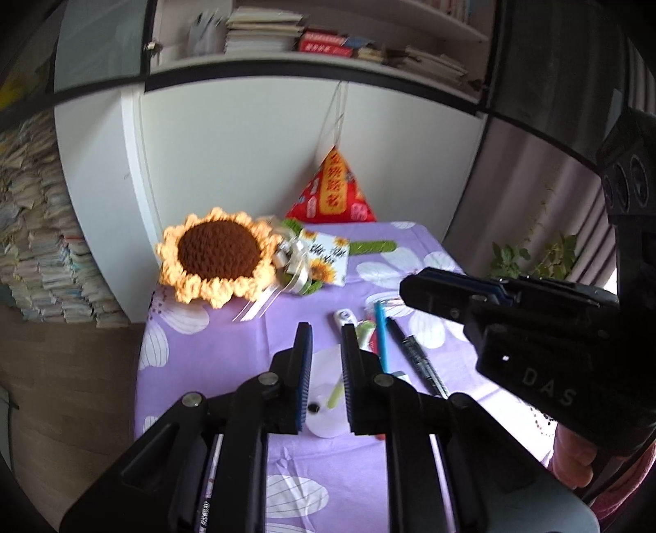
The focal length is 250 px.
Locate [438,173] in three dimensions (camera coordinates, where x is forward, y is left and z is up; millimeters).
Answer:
(780, -381, 330)

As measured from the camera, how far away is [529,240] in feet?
1.89

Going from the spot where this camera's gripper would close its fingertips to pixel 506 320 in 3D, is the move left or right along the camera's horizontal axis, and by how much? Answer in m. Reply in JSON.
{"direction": "right", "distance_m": 0.067}

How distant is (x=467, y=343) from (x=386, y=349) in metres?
0.15

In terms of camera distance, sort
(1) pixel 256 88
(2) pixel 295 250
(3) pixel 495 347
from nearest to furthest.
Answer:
(3) pixel 495 347, (2) pixel 295 250, (1) pixel 256 88

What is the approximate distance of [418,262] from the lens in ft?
1.60

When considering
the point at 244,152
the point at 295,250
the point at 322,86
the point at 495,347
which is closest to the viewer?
the point at 495,347

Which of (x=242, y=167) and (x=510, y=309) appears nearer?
(x=510, y=309)

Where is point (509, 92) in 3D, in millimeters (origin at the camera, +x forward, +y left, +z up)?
(534, -618, 603)

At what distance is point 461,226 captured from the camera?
0.97 metres

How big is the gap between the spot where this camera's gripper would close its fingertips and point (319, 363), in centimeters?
10.4

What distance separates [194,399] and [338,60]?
2.287 feet

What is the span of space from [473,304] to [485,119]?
0.94m

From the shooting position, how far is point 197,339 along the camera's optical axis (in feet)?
0.99

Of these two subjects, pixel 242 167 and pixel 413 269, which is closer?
pixel 413 269

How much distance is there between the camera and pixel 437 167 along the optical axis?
30.00 inches

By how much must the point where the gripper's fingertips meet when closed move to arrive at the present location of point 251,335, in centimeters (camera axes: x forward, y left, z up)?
(19.2, 10.5, -5.7)

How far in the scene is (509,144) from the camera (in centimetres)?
64.8

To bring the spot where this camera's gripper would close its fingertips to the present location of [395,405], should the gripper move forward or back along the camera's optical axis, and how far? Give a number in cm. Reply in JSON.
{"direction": "back", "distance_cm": 6.5}

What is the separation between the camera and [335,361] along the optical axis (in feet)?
0.74

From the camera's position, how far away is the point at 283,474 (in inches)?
7.59

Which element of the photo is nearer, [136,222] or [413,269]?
[413,269]

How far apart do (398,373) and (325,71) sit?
0.66 meters

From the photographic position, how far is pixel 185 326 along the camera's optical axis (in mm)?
313

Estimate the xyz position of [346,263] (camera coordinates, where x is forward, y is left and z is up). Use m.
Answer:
(0.422, -0.028, 0.008)

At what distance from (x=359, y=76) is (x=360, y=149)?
213 mm

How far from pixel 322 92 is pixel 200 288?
0.53 meters
